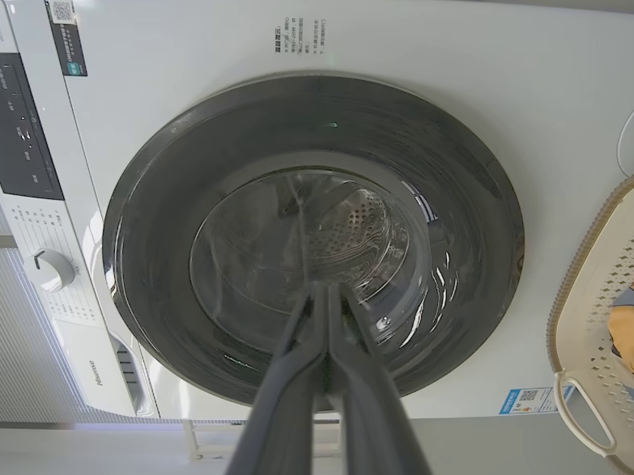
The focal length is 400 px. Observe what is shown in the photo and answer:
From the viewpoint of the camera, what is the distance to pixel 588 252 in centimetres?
46.5

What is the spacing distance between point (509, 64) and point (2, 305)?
1751 mm

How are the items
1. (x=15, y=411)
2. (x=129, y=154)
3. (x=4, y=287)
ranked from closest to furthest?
(x=129, y=154) → (x=4, y=287) → (x=15, y=411)

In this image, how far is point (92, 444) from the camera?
171.9cm

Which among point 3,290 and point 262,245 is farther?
point 3,290

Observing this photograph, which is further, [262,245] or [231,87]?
[262,245]

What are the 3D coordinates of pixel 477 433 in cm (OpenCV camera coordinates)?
(41.6, 51.0, 104.7)

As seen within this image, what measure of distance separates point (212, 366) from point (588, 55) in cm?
55.2

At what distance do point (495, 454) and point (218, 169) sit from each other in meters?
0.96

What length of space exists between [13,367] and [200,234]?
166.1cm

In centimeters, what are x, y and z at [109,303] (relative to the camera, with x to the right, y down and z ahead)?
(-26.4, 8.5, 50.7)

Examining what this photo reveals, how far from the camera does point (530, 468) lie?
2.626ft

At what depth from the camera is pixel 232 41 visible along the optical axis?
0.35 m

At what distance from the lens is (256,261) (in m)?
0.52

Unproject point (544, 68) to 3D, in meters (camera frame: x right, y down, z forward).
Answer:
(0.217, -0.161, 0.375)

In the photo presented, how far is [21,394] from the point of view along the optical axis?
167.0 centimetres

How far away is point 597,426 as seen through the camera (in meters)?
0.63

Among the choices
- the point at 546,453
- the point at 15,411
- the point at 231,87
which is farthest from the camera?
the point at 15,411

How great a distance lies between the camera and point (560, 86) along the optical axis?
0.39 metres

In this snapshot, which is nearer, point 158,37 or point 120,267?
point 158,37

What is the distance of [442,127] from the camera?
1.164 feet

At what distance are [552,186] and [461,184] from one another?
0.428ft

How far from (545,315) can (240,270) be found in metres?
0.42
